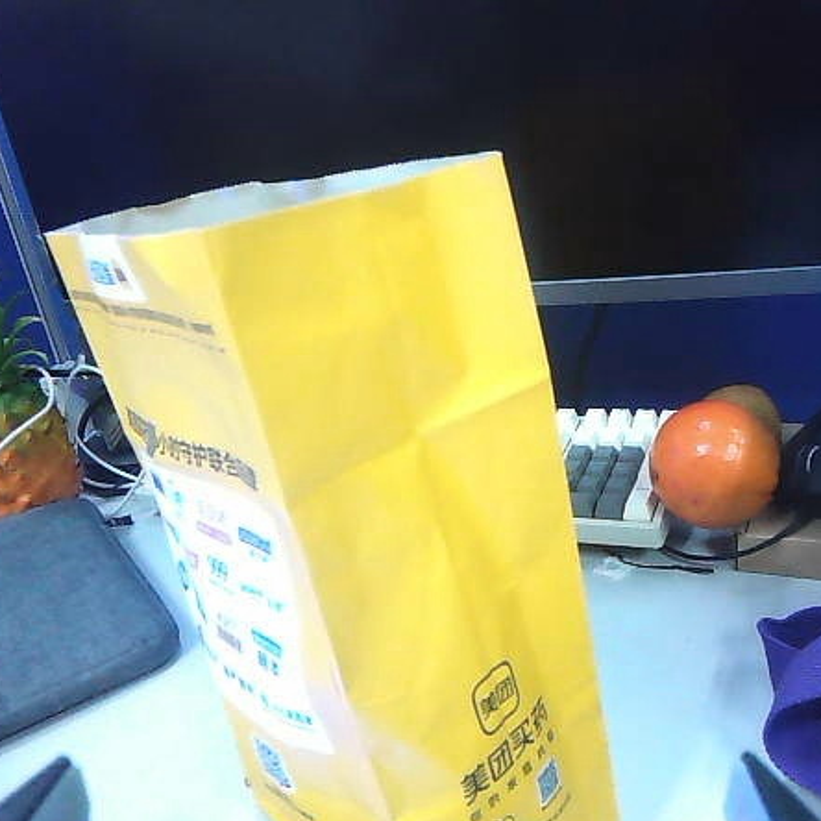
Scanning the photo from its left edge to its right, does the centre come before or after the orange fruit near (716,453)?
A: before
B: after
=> A: before
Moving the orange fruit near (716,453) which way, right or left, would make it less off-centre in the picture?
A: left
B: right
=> A: left
